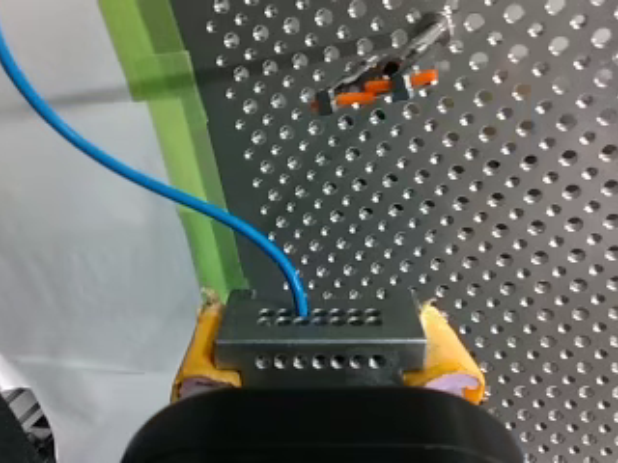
Input: Estimate how far the white sheet located at 14,269 lies from the point at 184,244 in the physical scene.
Output: Approx. 7.6 inches
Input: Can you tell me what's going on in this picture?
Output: A view from a gripper's camera shows a metal piece with rows of holes between yellow-orange fingers, above a perforated metal surface, with a blue cable, green tape and a white sheet on the left.
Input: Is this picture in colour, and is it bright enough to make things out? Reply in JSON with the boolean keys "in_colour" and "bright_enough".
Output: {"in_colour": true, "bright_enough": true}
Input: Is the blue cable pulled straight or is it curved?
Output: The blue cable is curved.
Input: I'm trying to tell which is farther from the camera, the green tape located at 188,145 or the point located at 319,338.
Output: The green tape
Input: Let me check the distance from the green tape located at 188,145 to the point located at 319,338.
Output: Approx. 12.2 inches
Input: Is the point at 168,45 at a shallower depth than the white sheet located at 14,269?
Output: Yes
